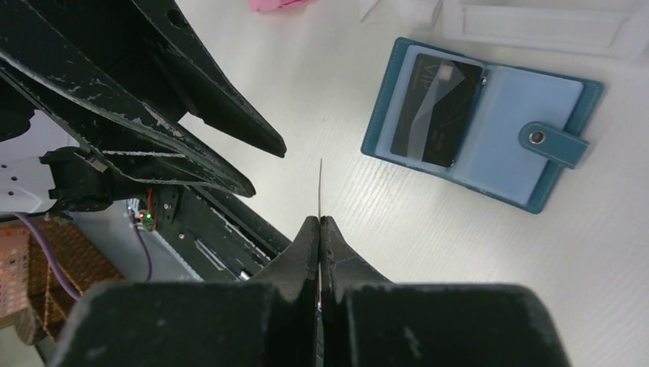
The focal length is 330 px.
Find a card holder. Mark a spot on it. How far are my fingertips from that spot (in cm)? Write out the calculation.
Where the fingertips would meet: at (319, 222), depth ≈ 15.0 cm
Card holder: at (533, 106), depth ≈ 24.9 cm
Ahead = object depth − fingertip depth = 24.9 − 15.0 = 9.9 cm
Right of the fingertips ≈ 16.1 cm
Down from the fingertips ≈ -7.6 cm
Total distance = √(ahead² + right² + down²) = √(9.9² + 16.1² + (-7.6)²) = 20.4 cm
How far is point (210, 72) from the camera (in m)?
0.160
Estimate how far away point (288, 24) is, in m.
0.374
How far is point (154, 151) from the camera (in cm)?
16.1
